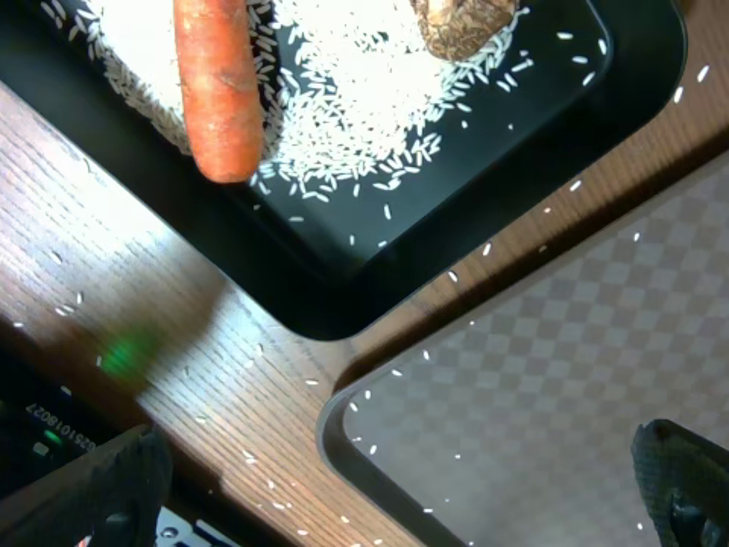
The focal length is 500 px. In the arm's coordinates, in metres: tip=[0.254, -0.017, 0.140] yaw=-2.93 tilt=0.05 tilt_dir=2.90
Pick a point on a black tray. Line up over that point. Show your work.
Black tray: at (327, 283)
Spot straight below the gripper: (387, 200)
Offset right in the picture ≈ -0.030 m
Offset up in the picture ≈ -0.042 m
Picture right, in the arm's axes = (cos(yaw), sin(yaw)) = (cos(-2.93), sin(-2.93)) = (-0.978, -0.210)
Picture up, in the arm's axes = (-sin(yaw), cos(yaw)) = (0.210, -0.978)
Move = offset right · picture right + offset up · picture up = -0.030 · (-0.978, -0.210) + (-0.042) · (0.210, -0.978) = (0.021, 0.047) m
New position = tip + move = (0.254, -0.017) + (0.021, 0.047) = (0.275, 0.030) m
Distance to move = √(0.021² + 0.047²) = 0.051 m
Lined up before moving (within 0.02 m)? 0.051 ≥ 0.02, so no
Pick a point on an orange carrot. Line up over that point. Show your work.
Orange carrot: at (219, 78)
Spot straight below the gripper: (387, 200)
Offset right in the picture ≈ -0.061 m
Offset up in the picture ≈ 0.055 m
Picture right, in the arm's axes = (cos(yaw), sin(yaw)) = (cos(-2.93), sin(-2.93)) = (-0.978, -0.210)
Picture up, in the arm's axes = (-sin(yaw), cos(yaw)) = (0.210, -0.978)
Move = offset right · picture right + offset up · picture up = -0.061 · (-0.978, -0.210) + 0.055 · (0.210, -0.978) = (0.071, -0.041) m
New position = tip + move = (0.254, -0.017) + (0.071, -0.041) = (0.325, -0.058) m
Distance to move = √(0.071² + (-0.041)²) = 0.082 m
Lined up before moving (within 0.02 m)? 0.082 ≥ 0.02, so no
